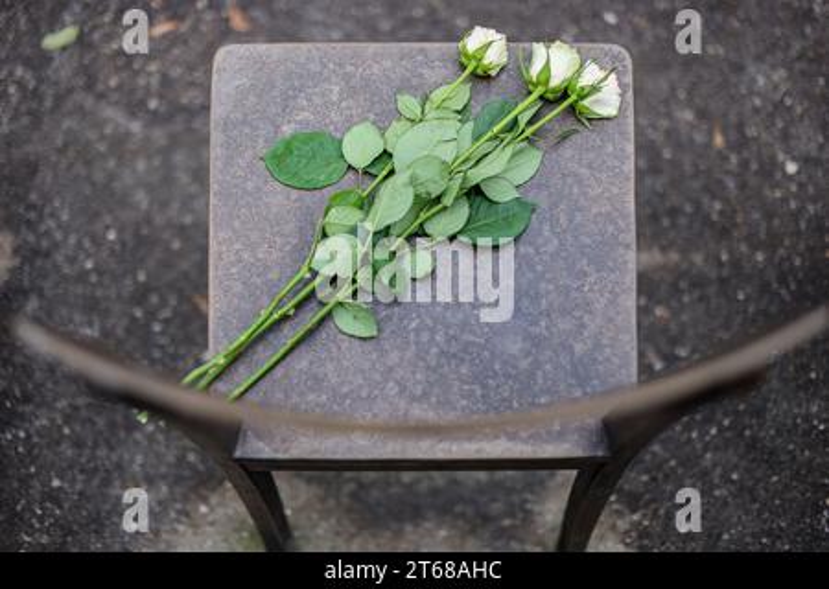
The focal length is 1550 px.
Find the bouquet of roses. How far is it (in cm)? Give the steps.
Location: (419, 186)
Endpoints: (183, 381), (577, 54)
Span in the image = √((577 − 183)² + (381 − 54)²) = 512 px
Real span ≈ 49.0 cm
Distance = focal length × real span ÷ span in the image = 1550 × 49.0 ÷ 512 = 148.3 cm
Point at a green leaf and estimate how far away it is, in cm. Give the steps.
Location: (306, 161)
Endpoints: (266, 161), (345, 161)
Span in the image = 345 − 266 = 79 px
Real span ≈ 7.8 cm
Distance = focal length × real span ÷ span in the image = 1550 × 7.8 ÷ 79 = 153.0 cm
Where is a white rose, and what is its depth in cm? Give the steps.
Location: (551, 69)
Endpoints: (535, 91), (568, 45)
Span in the image = √((568 − 535)² + (91 − 45)²) = 57 px
Real span ≈ 5.4 cm
Distance = focal length × real span ÷ span in the image = 1550 × 5.4 ÷ 57 = 146.8 cm
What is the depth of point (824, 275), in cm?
201.4
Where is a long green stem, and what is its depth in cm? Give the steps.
Location: (258, 332)
Endpoints: (196, 387), (321, 278)
Span in the image = √((321 − 196)² + (387 − 278)²) = 166 px
Real span ≈ 16.0 cm
Distance = focal length × real span ÷ span in the image = 1550 × 16.0 ÷ 166 = 149.4 cm
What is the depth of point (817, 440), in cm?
197.4
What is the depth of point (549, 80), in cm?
148.7
